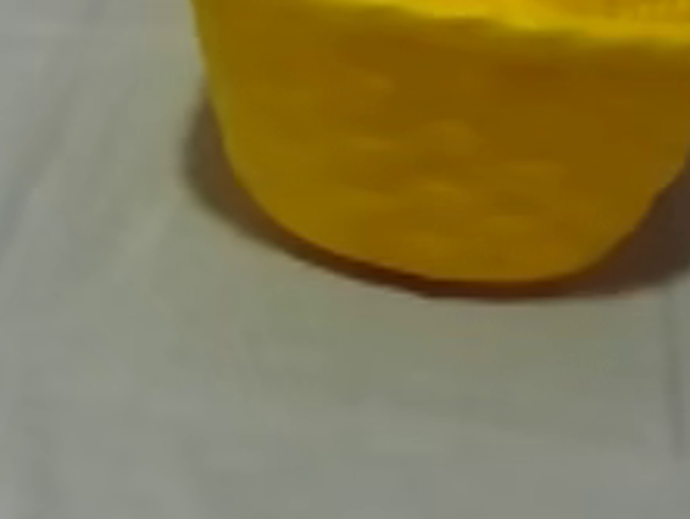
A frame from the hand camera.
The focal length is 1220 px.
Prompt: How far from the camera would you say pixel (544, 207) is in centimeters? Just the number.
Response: 35.1

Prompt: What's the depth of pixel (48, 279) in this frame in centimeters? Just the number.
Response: 36.8

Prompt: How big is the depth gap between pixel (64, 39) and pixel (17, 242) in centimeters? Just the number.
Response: 8.6

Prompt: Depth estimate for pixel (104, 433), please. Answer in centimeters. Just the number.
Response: 32.7

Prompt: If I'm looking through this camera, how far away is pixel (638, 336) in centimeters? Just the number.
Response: 37.6

